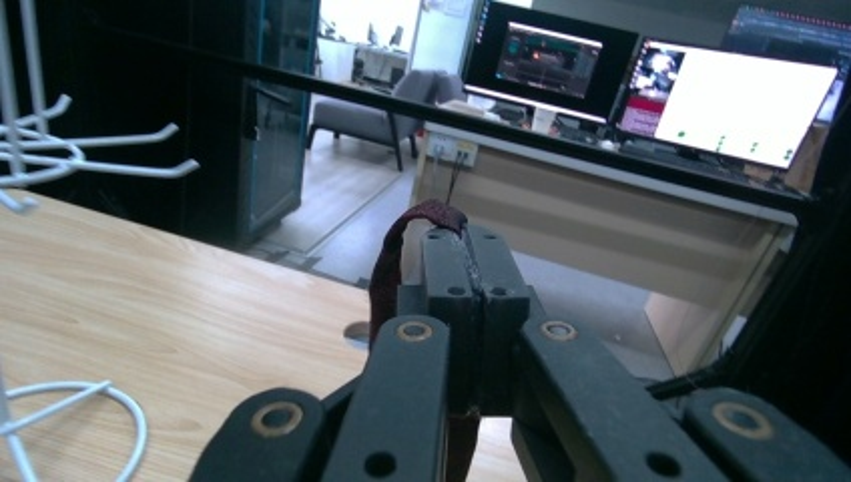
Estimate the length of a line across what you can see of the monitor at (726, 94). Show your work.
Actual size ≈ 33.4 cm
Edge pixels: (715, 154), (735, 55)
Apparent size = sqrt((735 - 715)^2 + (154 - 55)^2) = 101 px
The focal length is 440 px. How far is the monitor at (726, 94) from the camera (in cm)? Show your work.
Distance = focal length * actual size / apparent size = 440 * 33.4 / 101 = 145.5 cm
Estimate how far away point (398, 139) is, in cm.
340.2
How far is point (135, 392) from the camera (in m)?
0.340
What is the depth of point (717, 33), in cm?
366.8
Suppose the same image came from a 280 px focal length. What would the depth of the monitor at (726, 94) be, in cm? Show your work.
Distance = focal length * actual size / apparent size = 280 * 33.4 / 101 = 92.6 cm
